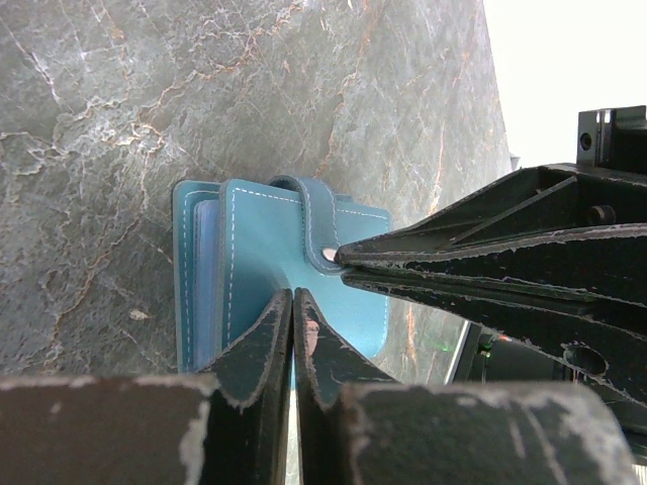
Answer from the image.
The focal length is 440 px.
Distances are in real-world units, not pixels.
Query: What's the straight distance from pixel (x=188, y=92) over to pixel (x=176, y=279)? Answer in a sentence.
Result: The distance from pixel (x=188, y=92) to pixel (x=176, y=279) is 61 mm.
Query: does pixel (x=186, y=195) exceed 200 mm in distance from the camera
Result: No.
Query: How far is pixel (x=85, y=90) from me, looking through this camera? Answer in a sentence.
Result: The scene depth at pixel (x=85, y=90) is 113 mm.
